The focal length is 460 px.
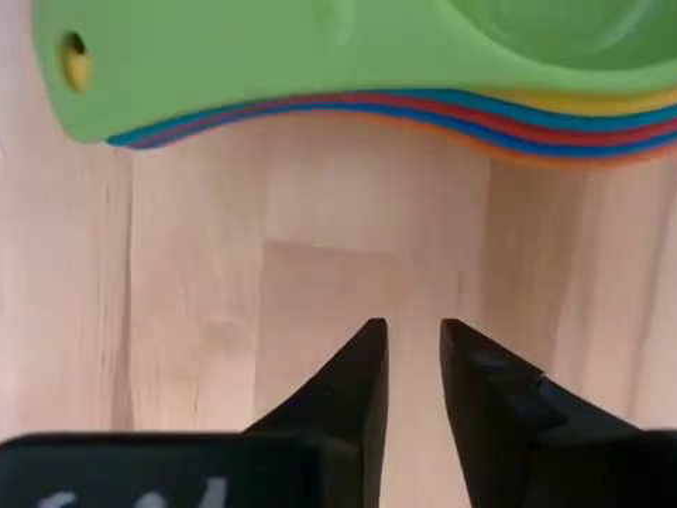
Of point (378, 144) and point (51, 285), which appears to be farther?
point (51, 285)

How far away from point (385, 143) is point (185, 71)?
71mm

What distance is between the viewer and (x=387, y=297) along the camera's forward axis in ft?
0.476

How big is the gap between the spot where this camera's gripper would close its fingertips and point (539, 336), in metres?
0.053

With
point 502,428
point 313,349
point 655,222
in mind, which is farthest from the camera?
point 313,349

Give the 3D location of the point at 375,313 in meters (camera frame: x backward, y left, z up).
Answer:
(-0.147, -0.012, -0.019)

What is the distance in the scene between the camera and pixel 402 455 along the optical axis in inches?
6.01

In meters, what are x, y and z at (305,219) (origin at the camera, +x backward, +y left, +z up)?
(-0.147, 0.010, 0.011)

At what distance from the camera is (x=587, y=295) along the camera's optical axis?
132mm

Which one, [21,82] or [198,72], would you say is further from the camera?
[21,82]

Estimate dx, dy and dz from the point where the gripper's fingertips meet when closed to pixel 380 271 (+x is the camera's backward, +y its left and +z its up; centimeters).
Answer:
(-3.7, 0.6, 1.4)

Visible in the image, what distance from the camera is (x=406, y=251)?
142mm

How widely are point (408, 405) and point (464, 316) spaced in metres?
0.036

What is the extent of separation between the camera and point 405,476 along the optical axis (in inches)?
6.05

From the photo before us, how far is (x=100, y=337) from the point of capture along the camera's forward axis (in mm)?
169

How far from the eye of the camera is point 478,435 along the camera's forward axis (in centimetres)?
7.5

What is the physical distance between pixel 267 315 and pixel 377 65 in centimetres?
10.3

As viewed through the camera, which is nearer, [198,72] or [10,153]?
[198,72]

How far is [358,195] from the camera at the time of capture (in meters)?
0.142

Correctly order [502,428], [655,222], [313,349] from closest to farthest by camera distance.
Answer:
[502,428], [655,222], [313,349]

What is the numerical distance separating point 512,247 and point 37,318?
0.168 metres

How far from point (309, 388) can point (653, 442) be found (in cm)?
4.6

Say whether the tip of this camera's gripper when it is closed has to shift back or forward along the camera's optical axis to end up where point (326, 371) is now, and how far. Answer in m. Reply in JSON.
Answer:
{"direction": "back", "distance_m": 0.033}

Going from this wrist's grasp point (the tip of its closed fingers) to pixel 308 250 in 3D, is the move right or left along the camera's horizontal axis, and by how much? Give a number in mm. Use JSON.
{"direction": "left", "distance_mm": 29}

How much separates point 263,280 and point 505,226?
0.079 meters

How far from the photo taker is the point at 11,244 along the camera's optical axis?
170 millimetres

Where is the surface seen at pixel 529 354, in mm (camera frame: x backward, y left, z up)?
(-139, -60, -32)
